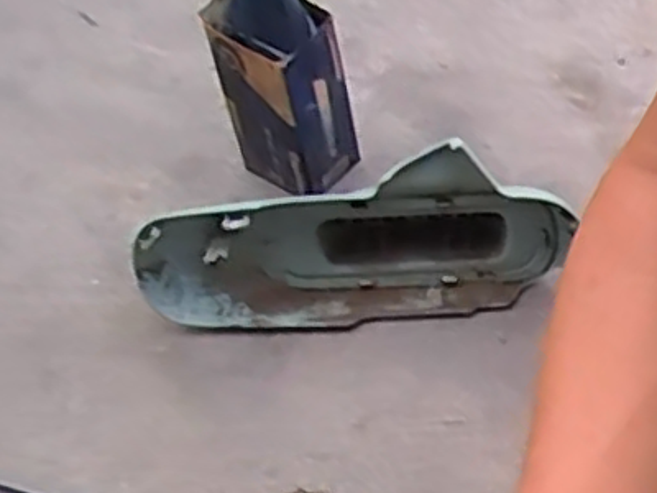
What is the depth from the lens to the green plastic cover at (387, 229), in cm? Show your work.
Edge pixels: (154, 309), (563, 201)
Physical size parallel to the image plane ~ 28.1 cm
Apparent size = sqrt((563 - 154)**2 + (309 - 201)**2) = 423 px
Focal length ~ 930 px
Depth = focal length * physical size / apparent size = 930 * 28.1 / 423 = 61.8 cm
